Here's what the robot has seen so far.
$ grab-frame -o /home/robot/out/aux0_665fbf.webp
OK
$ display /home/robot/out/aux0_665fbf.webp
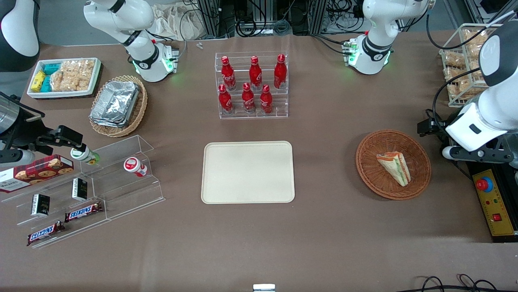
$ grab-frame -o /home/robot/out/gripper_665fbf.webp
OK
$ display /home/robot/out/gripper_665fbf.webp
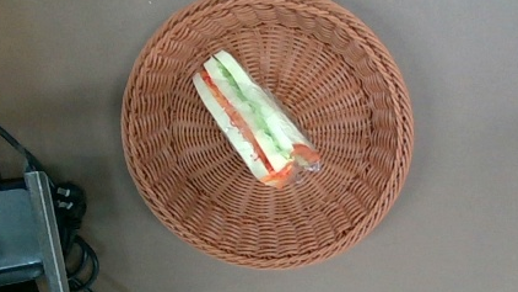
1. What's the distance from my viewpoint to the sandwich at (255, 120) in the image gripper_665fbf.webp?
Around 43.0 cm.
